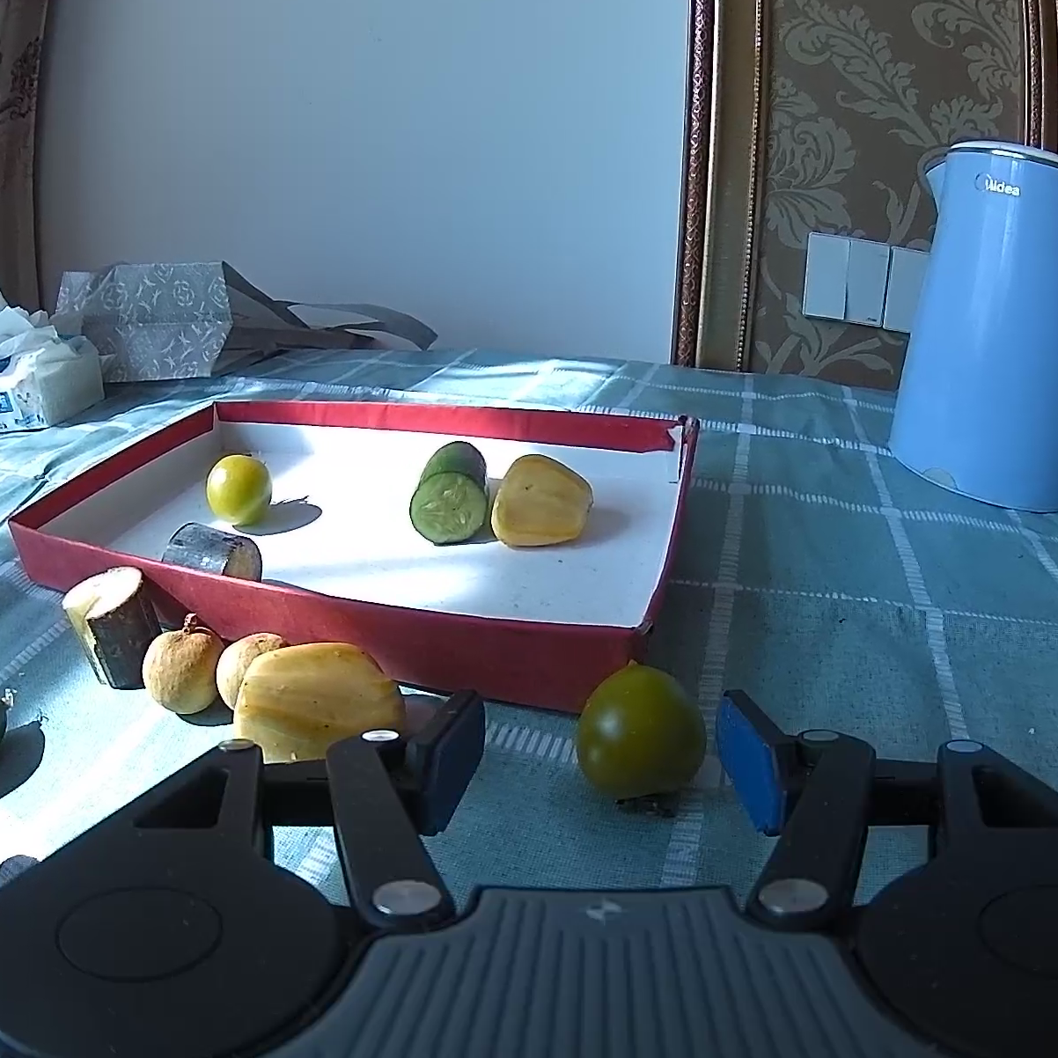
Which side of the green round fruit at (x=639, y=729), right or left in the image, would need padding to protect it from a sideways knock against the blue kettle?
=> right
Held up as a printed transparency and seen from its printed side, which side of the blue kettle would the green round fruit at (x=639, y=729) be on, left or right?
=> left
Dragging both straight at the camera, does the green round fruit at (x=639, y=729) reach it after the blue kettle?
=> no
